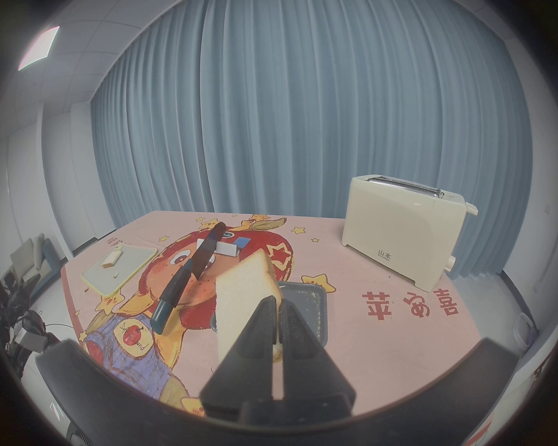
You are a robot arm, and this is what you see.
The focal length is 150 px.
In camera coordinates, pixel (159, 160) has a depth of 116.1 centimeters.
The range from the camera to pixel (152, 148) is 115.4 centimeters.
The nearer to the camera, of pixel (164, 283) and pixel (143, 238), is pixel (164, 283).
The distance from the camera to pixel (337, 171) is 86.0 centimeters.
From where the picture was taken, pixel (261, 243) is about 37.8 centimeters away.
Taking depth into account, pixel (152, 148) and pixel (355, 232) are 184.4 centimeters apart.
